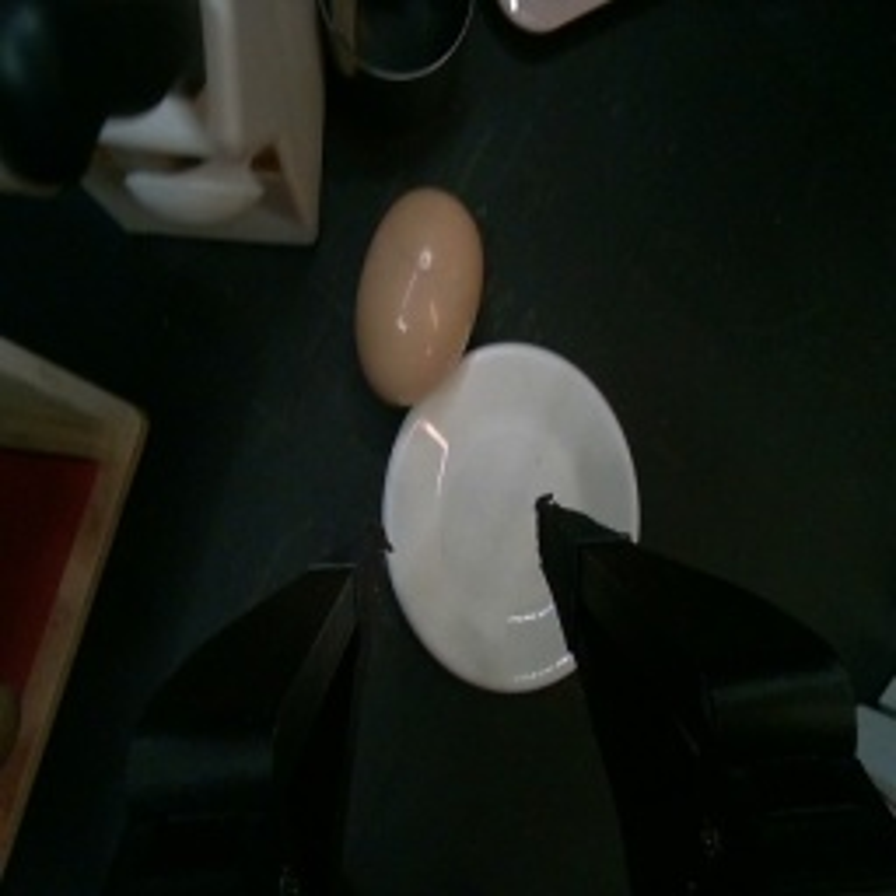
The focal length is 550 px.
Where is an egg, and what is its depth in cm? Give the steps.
Position in the image: (421, 288)
Edge pixels: (362, 284), (478, 312)
Span in pixels = √((478 - 362)² + (312 - 284)²) = 119 px
Actual span ≈ 4.3 cm
Depth = focal length × actual span / span in pixels = 550 × 4.3 / 119 = 19.9 cm
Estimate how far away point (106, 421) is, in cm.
20.1
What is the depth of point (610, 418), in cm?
22.6
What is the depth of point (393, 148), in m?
0.24
